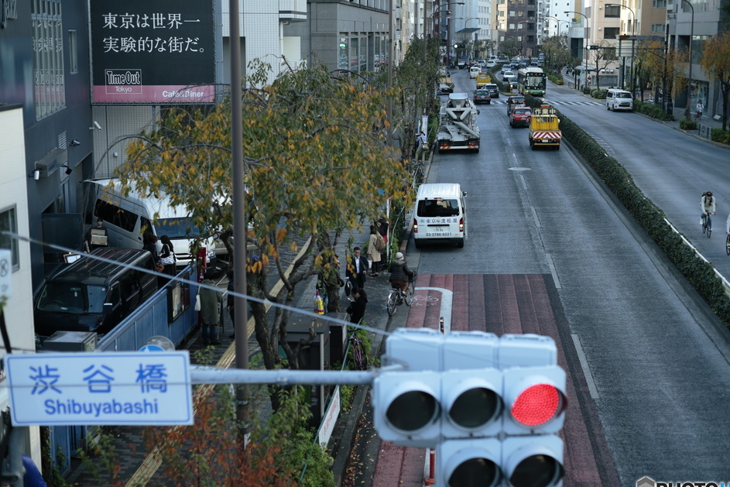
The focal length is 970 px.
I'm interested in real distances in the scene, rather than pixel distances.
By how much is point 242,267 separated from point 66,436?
5.70 m

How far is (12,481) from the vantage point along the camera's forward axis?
24.0ft

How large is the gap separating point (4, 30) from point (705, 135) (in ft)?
176

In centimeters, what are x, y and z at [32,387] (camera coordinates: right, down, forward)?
(-223, 96, 654)

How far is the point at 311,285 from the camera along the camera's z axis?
26.5 m

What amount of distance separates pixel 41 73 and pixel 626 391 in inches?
667

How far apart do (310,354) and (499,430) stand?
1014cm

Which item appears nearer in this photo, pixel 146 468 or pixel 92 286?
pixel 146 468

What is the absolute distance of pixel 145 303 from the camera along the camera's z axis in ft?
61.0

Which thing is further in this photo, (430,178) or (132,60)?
(430,178)

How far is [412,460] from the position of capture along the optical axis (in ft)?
50.8

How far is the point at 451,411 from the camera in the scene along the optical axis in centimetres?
547

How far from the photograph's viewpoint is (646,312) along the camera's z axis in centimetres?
2339

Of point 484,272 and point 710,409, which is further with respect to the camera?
point 484,272

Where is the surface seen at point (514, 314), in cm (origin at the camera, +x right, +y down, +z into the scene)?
(358, 171, 2330)

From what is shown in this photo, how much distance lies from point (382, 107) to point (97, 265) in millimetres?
8143

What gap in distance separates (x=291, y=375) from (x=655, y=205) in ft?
106

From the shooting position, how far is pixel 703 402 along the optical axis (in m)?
17.5

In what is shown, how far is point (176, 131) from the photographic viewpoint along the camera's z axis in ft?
51.5

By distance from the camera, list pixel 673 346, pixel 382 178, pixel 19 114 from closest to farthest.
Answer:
pixel 19 114, pixel 382 178, pixel 673 346

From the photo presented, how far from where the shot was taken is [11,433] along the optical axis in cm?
705

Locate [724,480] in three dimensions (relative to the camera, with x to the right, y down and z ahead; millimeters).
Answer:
(5312, 3496, 14289)

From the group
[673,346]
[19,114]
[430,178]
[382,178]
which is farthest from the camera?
[430,178]
